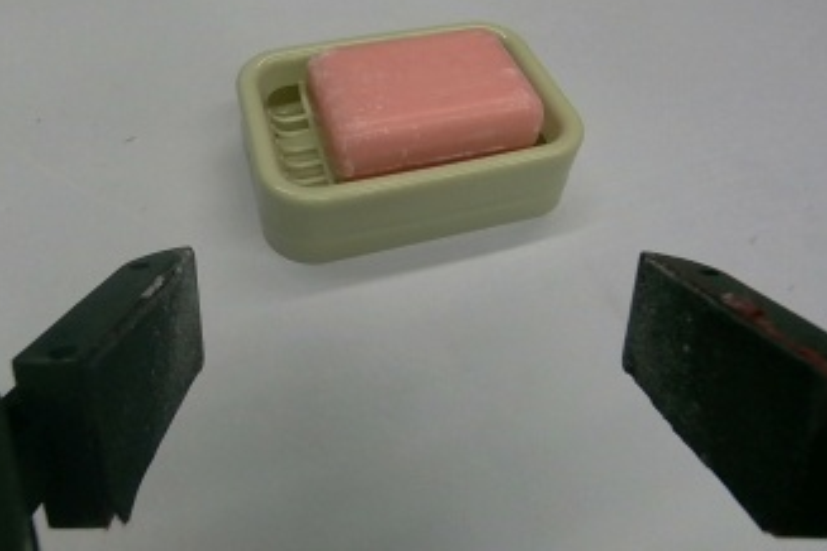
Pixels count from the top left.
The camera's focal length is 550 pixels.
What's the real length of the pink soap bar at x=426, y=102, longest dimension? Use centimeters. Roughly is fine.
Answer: close to 8 cm
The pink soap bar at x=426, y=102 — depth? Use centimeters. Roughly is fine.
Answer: The camera is 19 cm from the pink soap bar at x=426, y=102.
